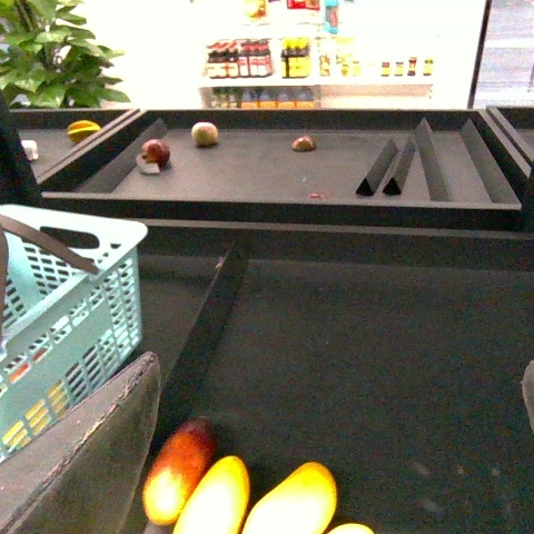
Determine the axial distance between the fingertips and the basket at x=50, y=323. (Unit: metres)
0.276 m
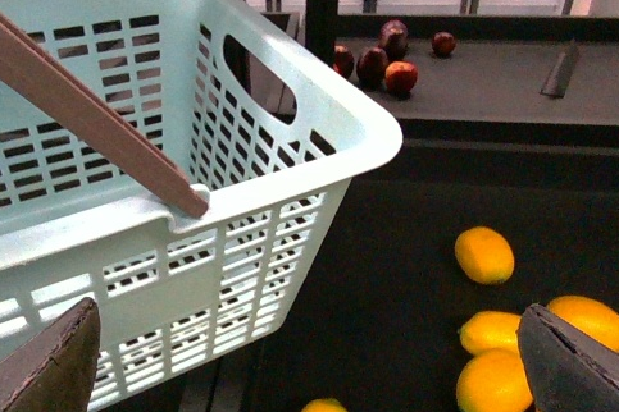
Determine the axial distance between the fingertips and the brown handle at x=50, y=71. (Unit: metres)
0.076 m
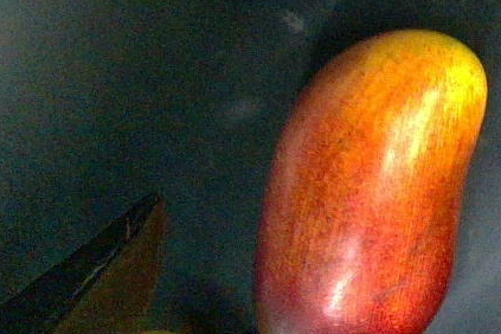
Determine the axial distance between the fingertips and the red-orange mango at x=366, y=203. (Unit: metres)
0.020 m
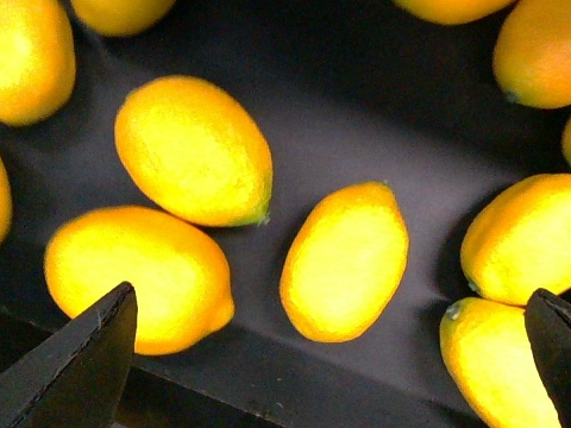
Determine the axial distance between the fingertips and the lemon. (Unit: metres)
0.092 m
